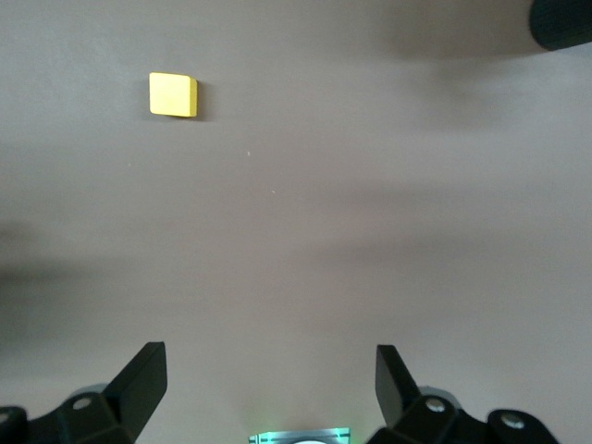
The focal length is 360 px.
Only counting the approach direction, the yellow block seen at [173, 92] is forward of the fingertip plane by 12.2 in.
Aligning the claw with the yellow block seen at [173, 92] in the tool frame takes 5.7 in to the left and 7.5 in up.
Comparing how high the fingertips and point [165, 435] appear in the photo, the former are higher.
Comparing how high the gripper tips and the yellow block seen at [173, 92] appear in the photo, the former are lower.
